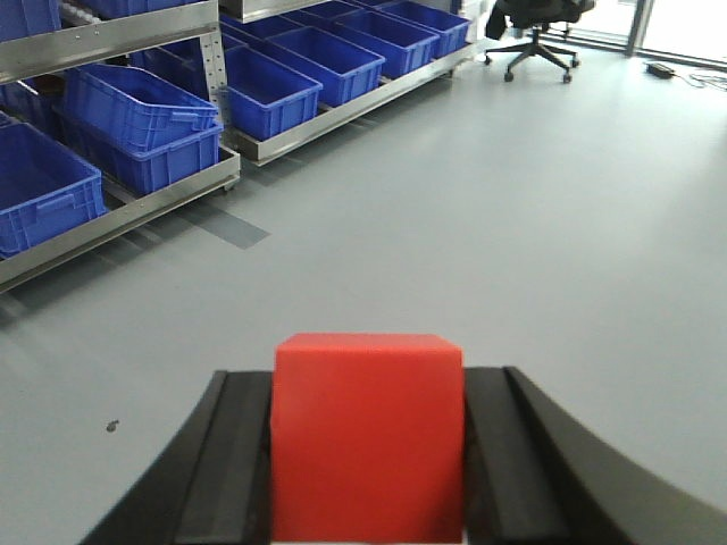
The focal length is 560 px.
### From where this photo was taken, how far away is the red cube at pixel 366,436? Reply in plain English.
It's 0.3 feet away.

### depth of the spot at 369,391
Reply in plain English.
Roughly 0.3 feet from the viewpoint.

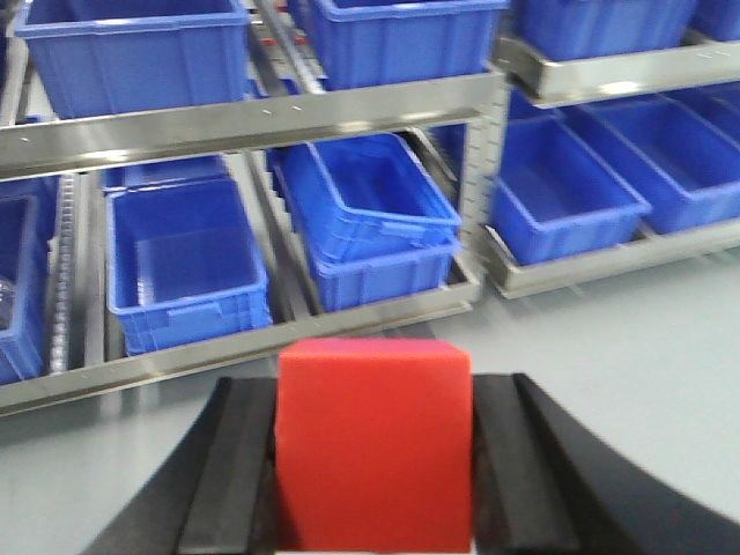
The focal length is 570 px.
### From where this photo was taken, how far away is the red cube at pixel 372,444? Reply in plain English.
It's 0.3 feet away.

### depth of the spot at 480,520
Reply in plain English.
Roughly 0.3 feet from the viewpoint.

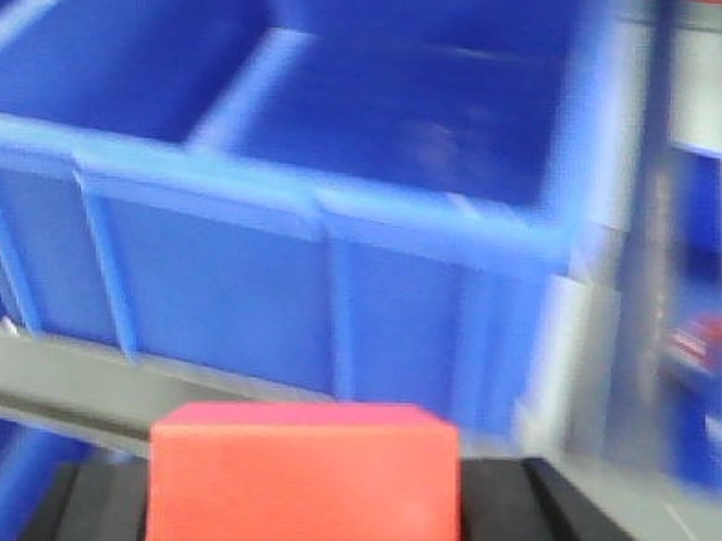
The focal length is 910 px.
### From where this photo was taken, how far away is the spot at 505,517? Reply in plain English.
It's 0.3 feet away.

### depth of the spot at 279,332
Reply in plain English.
Roughly 1.6 feet from the viewpoint.

